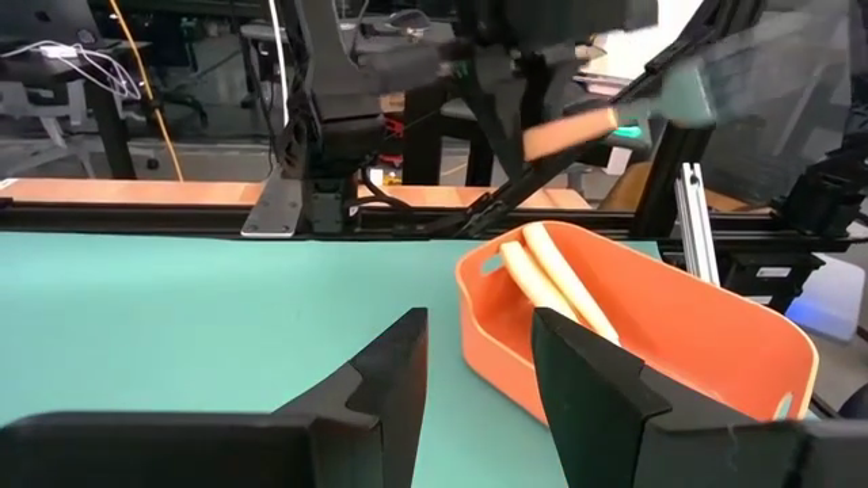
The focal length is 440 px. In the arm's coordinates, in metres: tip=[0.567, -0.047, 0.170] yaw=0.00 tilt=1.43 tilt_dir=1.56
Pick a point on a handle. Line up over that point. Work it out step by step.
Handle: pixel (570, 133)
Spot straight below the gripper: below the image
Error right in the image ≈ 0.069 m
Error up in the image ≈ 0.180 m
Image right, in the arm's axes = (cos(yaw), sin(yaw)) = (cos(0.00), sin(0.00)) = (1.000, 0.000)
Image up, in the arm's axes = (-sin(yaw), cos(yaw)) = (0.000, 1.000)
Move = error right · image right + error up · image up = 0.069 · (1.000, 0.000) + 0.180 · (0.000, 1.000) = (0.069, 0.180) m
Goal = tip + move = (0.567, -0.047) + (0.069, 0.180) = (0.636, 0.133) m
Distance to move = √(0.069² + 0.180²) = 0.193 m
Lined up before moving (within 0.02 m)? 0.193 ≥ 0.02, so no
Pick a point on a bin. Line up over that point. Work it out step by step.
Bin: pixel (705, 338)
Spot straight below the gripper: below the image
Error right in the image ≈ 0.196 m
Error up in the image ≈ 0.162 m
Image right, in the arm's axes = (cos(yaw), sin(yaw)) = (cos(0.00), sin(0.00)) = (1.000, 0.000)
Image up, in the arm's axes = (-sin(yaw), cos(yaw)) = (0.000, 1.000)
Move = error right · image right + error up · image up = 0.196 · (1.000, 0.000) + 0.162 · (0.000, 1.000) = (0.196, 0.162) m
Goal = tip + move = (0.567, -0.047) + (0.196, 0.162) = (0.763, 0.115) m
Distance to move = √(0.196² + 0.162²) = 0.254 m
Lined up before moving (within 0.02 m)? 0.254 ≥ 0.02, so no
